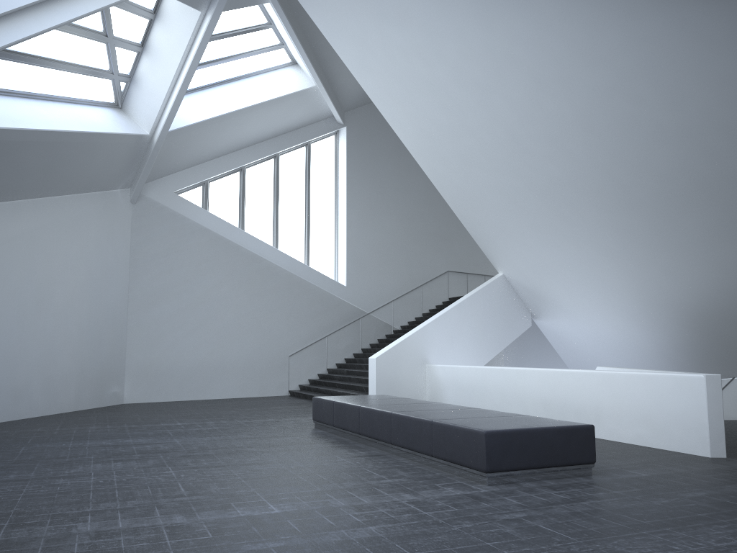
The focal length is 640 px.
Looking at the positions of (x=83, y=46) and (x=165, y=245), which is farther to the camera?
(x=165, y=245)

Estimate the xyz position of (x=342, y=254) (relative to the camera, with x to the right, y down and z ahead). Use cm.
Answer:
(-92, -79, 2289)

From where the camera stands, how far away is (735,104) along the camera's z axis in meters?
7.79

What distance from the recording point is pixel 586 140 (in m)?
10.6

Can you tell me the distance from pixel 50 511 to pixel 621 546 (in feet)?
15.6

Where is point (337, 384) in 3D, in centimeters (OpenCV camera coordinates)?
(-89, 317, 1865)

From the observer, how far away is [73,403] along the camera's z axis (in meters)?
15.2

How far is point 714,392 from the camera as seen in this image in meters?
8.56

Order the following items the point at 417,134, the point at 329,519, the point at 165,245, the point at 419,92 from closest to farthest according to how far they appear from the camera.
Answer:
the point at 329,519 → the point at 419,92 → the point at 417,134 → the point at 165,245

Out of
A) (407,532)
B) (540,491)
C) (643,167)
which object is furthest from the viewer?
(643,167)

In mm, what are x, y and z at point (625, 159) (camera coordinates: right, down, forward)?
(4125, -1880, 10262)

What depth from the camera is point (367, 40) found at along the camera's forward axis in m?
13.2

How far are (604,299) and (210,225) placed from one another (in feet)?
37.7

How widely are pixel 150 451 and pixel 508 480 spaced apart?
5.08 m

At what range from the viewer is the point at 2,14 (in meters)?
9.30

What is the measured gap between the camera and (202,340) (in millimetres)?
19026

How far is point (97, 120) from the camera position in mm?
14791

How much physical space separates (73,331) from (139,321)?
2701 mm

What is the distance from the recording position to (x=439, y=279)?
25.6 m

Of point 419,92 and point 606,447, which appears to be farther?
point 419,92

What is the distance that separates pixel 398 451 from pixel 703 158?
19.3 ft

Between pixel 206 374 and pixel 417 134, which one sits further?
pixel 206 374

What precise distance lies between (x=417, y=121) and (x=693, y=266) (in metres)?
6.64
